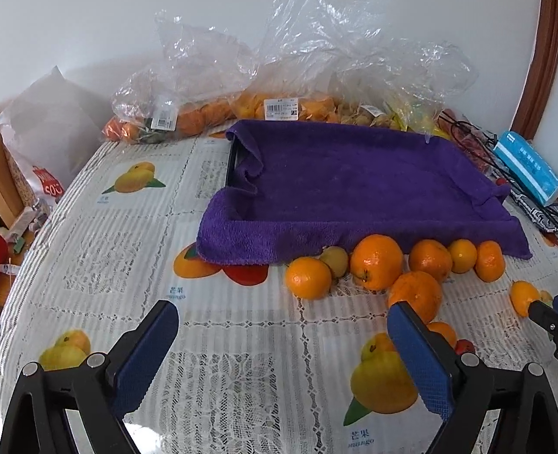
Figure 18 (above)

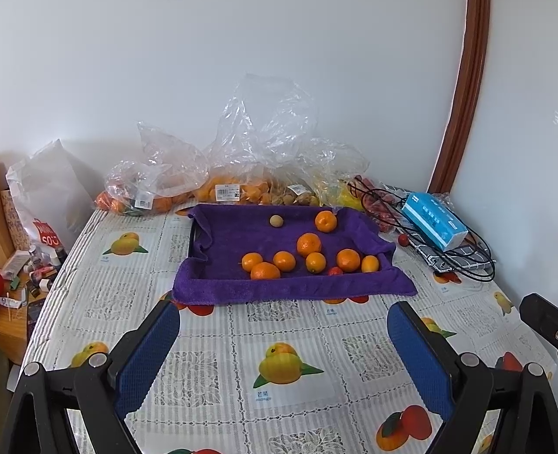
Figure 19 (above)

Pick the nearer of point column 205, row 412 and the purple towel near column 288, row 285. point column 205, row 412
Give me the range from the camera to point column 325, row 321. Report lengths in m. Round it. 0.36 m
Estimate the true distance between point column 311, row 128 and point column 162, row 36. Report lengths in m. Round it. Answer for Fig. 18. 0.25 m
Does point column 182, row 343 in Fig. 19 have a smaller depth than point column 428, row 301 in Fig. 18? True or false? false
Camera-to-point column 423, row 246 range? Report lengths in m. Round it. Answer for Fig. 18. 0.21 m
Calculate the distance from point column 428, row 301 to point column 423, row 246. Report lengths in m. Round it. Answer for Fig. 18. 0.06 m
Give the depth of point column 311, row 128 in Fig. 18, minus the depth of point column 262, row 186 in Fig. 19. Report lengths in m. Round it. -0.23 m
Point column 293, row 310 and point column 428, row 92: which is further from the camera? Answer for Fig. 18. point column 428, row 92
